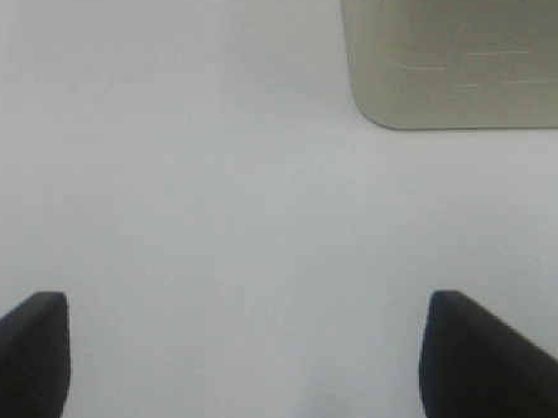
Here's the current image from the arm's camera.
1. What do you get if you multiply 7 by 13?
91.
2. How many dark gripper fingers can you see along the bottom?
Two.
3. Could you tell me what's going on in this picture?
A mostly empty, pale surface fills the view, with part of a beige, boxy object with rounded corners at the top right. Dark gripper fingers poke in from the bottom corners, and nothing is between them.
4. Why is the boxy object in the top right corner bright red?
It's beige, not red.
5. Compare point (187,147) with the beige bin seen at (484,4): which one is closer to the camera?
beige bin seen at (484,4)
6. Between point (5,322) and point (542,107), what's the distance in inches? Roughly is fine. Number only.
14
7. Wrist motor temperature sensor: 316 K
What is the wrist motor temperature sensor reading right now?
316 K.
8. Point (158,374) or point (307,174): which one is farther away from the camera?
point (307,174)
